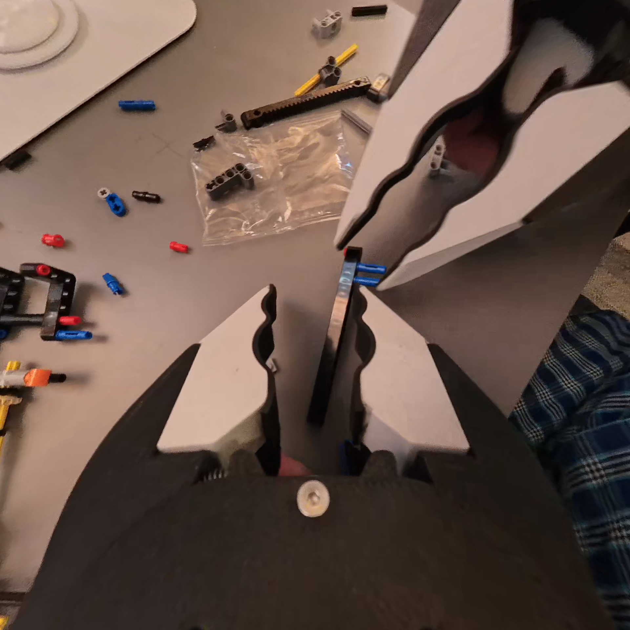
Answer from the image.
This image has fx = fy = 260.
Could you estimate how far the spot at pixel (x=461, y=511) is from the camera, in inches? Digits only. -> 1.9
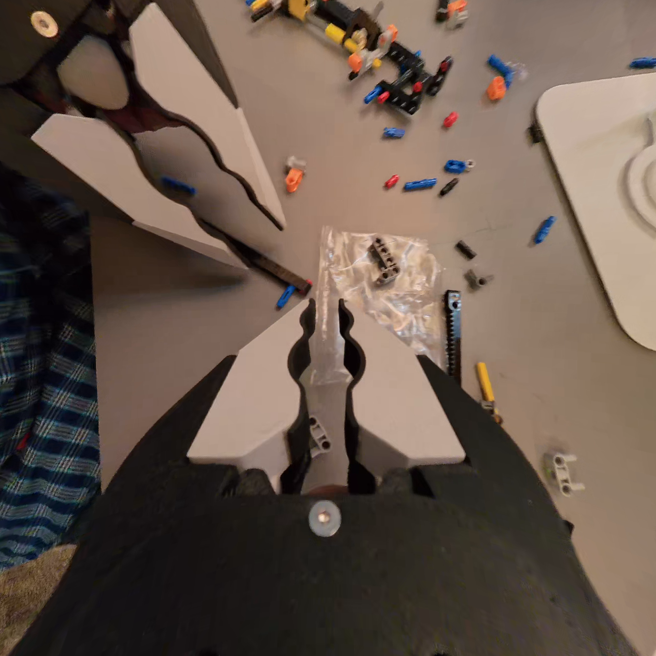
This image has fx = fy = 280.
Could you estimate how far the spot at pixel (x=462, y=178) is from the camera, in inches? Digits only. -> 8.5
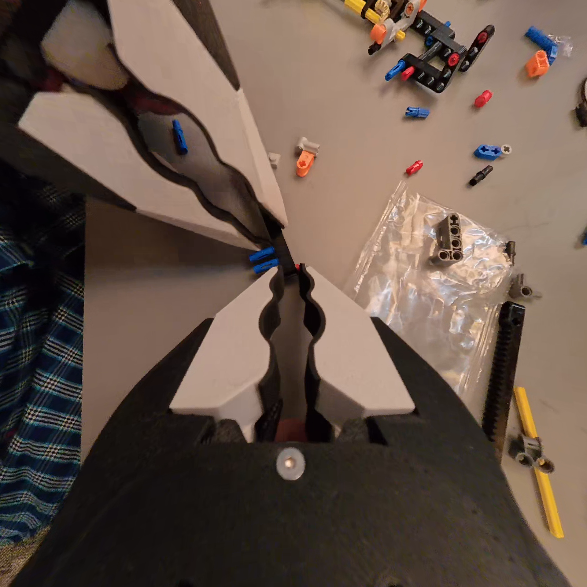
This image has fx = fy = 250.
Could you estimate how far the spot at pixel (x=451, y=400) is from the camera, in inches? Digits only. -> 2.6
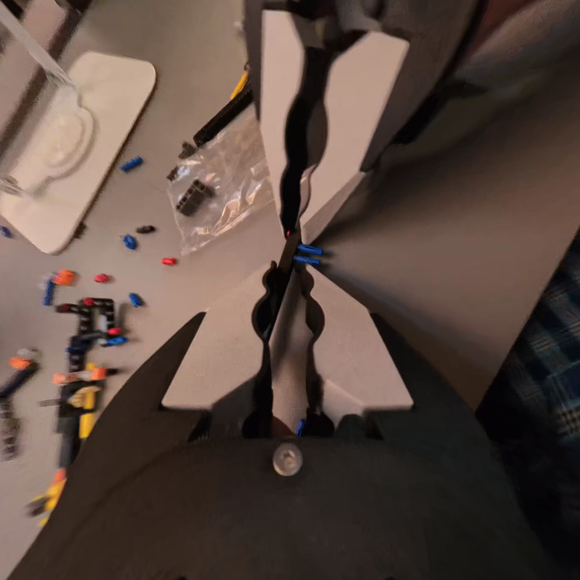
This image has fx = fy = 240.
Could you estimate how far the spot at pixel (x=231, y=217) is from the camera, in inches? Digits only. -> 7.3
